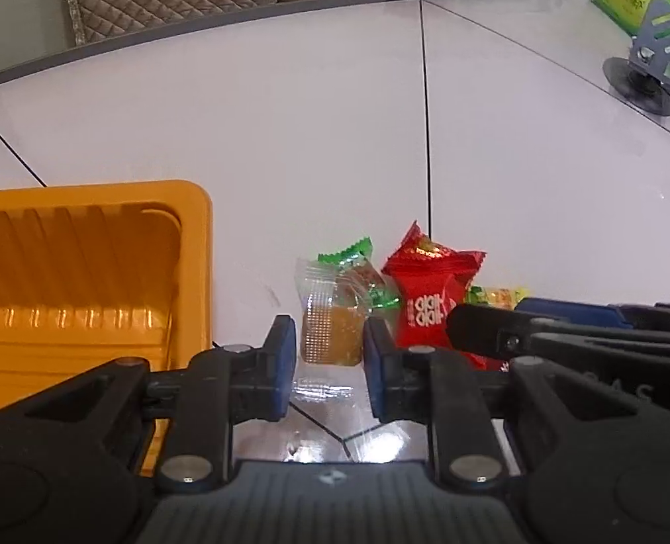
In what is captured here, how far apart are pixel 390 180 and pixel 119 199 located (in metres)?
0.169

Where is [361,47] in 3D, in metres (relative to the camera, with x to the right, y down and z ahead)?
(0.022, -0.184, 0.375)

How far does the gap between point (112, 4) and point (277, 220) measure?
2.665ft

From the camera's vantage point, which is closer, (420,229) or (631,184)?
(420,229)

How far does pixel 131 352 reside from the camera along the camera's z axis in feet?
0.744

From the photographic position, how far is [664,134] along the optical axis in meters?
0.367

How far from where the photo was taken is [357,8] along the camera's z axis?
408 mm

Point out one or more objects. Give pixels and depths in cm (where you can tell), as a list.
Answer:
- brown snack [328, 328]: 15.1 cm
- phone stand [656, 53]: 34.5 cm
- red packet [431, 298]: 22.6 cm
- orange tray [27, 196]: 18.9 cm
- green candy [358, 255]: 25.2 cm
- yellow candy [497, 295]

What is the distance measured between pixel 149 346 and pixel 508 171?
0.823 ft

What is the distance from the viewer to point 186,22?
373mm

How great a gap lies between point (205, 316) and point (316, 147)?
17.2 centimetres

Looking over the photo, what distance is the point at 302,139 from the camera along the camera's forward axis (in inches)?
12.39

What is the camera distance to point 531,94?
368 mm

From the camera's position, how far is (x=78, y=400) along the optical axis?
0.082 metres

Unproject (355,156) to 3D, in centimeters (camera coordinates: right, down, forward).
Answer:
(1.3, -7.4, 31.1)

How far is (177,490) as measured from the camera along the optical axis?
6.1 centimetres

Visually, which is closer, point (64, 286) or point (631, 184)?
point (64, 286)

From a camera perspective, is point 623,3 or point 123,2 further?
point 123,2
